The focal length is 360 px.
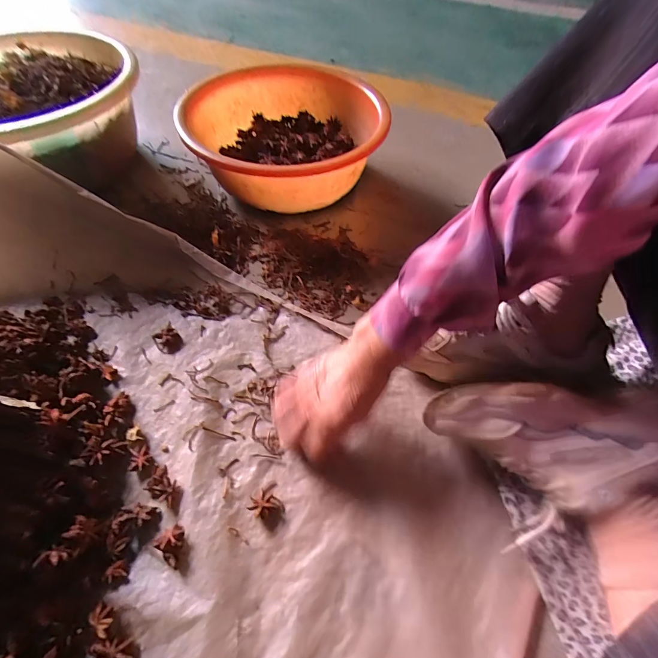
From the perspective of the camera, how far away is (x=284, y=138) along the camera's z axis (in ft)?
2.160

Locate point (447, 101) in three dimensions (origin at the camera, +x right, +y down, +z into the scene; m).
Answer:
(0.291, -0.559, 0.886)

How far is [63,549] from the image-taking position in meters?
0.308

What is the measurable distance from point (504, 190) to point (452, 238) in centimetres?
5.4

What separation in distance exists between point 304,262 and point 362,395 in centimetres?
25.6

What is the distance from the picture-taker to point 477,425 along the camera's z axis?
33.8cm

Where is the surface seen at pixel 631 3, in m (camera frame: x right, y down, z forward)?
(0.248, -0.266, 0.295)

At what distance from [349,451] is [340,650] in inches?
6.42

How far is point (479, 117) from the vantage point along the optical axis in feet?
2.915

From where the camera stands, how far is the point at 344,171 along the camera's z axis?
1.806 ft

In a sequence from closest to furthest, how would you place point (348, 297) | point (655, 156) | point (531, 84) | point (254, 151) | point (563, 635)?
point (655, 156) → point (563, 635) → point (531, 84) → point (348, 297) → point (254, 151)

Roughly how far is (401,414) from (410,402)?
22 mm

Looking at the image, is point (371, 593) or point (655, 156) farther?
point (371, 593)

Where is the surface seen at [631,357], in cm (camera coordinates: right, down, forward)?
(38.3, 3.6, 45.7)

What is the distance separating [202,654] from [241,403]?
0.219 meters

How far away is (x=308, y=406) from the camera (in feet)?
1.167

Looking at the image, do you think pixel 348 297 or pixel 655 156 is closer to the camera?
pixel 655 156

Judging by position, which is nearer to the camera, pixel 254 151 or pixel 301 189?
pixel 301 189

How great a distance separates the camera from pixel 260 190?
0.553m

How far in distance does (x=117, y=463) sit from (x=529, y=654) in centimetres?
41.4

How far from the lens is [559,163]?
0.255 meters

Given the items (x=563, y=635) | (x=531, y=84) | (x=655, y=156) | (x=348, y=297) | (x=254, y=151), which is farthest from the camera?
(x=254, y=151)

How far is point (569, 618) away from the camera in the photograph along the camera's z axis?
31.4 cm
